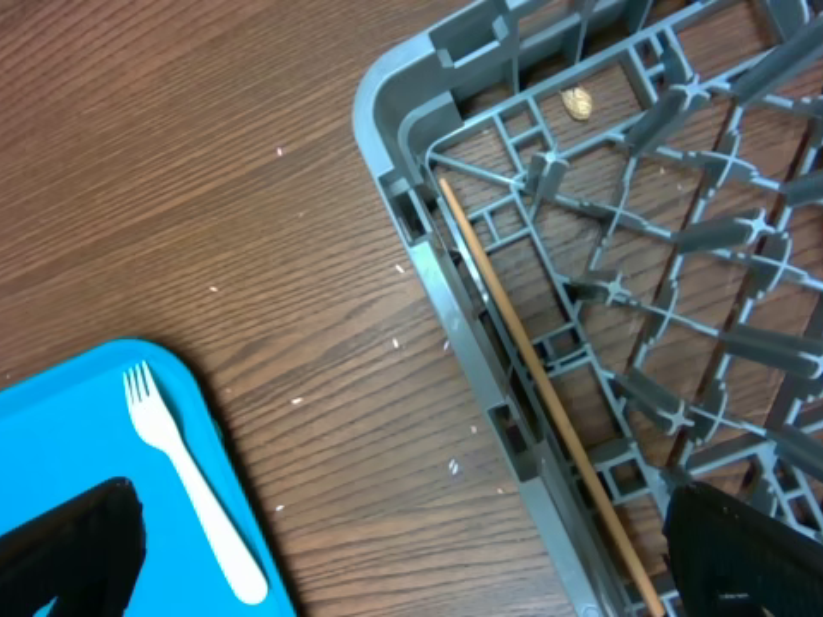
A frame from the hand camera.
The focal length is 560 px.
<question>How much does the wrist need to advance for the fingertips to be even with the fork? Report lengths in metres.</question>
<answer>0.201 m</answer>
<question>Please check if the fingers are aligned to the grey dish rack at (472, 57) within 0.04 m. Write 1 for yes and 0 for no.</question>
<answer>0</answer>
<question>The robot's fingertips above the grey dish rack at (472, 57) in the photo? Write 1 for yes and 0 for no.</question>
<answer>0</answer>
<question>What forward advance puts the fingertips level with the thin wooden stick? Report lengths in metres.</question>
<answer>0.155 m</answer>
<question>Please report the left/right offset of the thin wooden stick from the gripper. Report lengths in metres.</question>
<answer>right by 0.081 m</answer>
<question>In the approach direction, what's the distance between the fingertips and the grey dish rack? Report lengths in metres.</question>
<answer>0.170 m</answer>
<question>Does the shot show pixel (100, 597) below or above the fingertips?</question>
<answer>below</answer>
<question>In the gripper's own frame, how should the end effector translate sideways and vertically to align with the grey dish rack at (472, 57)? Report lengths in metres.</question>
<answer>right by 0.026 m; up by 0.070 m</answer>
